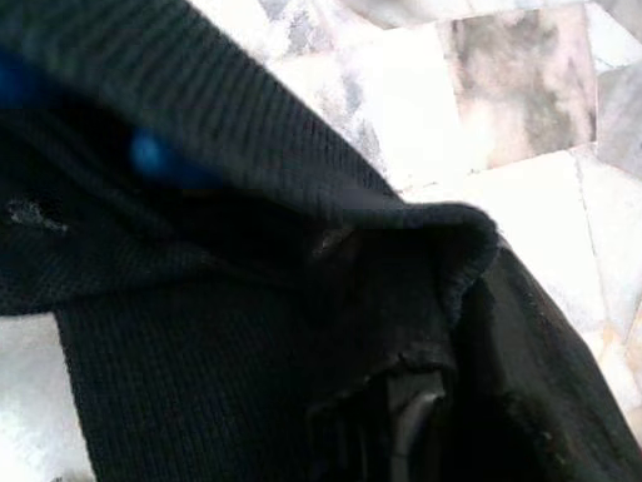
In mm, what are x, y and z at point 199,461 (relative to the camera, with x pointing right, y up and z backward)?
(-18, -33, -75)

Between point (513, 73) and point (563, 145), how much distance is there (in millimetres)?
172

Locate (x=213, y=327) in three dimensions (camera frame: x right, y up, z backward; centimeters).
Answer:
(-1.8, -1.5, -8.6)

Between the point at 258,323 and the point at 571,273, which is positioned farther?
the point at 571,273

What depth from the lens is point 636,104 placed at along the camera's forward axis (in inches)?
39.58

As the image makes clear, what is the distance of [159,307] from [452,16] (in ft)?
3.41

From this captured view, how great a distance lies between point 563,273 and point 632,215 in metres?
0.20

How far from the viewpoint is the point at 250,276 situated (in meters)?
0.09

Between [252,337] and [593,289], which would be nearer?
[252,337]

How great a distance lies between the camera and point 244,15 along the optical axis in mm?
887

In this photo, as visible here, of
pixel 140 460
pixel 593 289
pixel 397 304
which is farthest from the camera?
pixel 593 289

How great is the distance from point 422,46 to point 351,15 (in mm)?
145

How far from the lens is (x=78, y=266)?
88 millimetres

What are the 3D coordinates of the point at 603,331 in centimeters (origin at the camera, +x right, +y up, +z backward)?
(49.3, -15.7, -85.1)

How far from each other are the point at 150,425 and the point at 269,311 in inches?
1.01

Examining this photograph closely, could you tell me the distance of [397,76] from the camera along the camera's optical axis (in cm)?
91.1

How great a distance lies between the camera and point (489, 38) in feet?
3.22

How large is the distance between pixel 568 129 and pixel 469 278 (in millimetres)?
1033

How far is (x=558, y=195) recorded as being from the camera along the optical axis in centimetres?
90.6

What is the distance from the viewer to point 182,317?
0.285ft

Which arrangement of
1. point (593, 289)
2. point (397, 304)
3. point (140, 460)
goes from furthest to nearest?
point (593, 289) > point (140, 460) > point (397, 304)

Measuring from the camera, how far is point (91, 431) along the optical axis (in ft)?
0.26

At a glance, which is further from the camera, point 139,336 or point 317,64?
point 317,64
